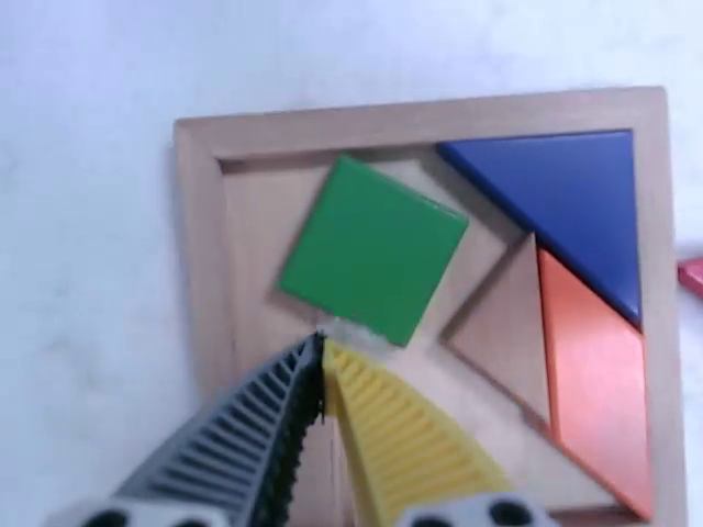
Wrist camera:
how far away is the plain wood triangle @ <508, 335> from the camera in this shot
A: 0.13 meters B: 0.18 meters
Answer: A: 0.13 meters
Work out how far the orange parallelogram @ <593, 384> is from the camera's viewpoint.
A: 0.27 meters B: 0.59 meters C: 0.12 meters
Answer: C: 0.12 meters
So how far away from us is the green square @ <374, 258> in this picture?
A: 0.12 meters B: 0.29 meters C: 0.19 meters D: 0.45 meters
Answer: A: 0.12 meters
